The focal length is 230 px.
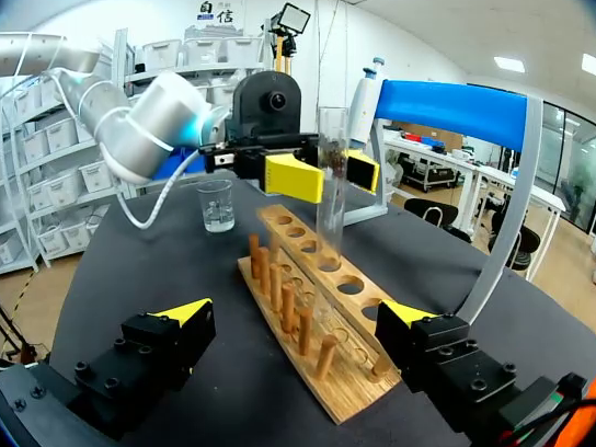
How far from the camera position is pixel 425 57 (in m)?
2.85

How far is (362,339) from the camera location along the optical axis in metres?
0.20

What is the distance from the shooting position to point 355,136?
319 millimetres

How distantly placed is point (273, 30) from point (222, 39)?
40.4 cm

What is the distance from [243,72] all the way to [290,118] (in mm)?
1536

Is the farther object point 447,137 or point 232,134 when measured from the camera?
point 447,137

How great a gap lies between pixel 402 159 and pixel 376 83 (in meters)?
3.17

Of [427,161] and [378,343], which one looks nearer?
[378,343]

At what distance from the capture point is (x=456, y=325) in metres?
0.07

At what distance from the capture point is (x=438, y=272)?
0.30 metres

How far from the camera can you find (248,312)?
0.24 meters

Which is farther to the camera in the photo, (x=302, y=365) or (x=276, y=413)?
(x=302, y=365)

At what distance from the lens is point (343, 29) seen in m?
2.10

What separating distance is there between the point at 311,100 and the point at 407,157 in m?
1.62

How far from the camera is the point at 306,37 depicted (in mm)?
1976

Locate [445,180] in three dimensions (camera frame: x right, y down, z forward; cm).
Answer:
(231.6, -67.6, 305.9)

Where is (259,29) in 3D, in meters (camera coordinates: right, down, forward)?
(-0.399, -2.000, 1.728)

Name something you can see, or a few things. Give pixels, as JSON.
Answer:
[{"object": "beaker", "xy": [217, 206]}]
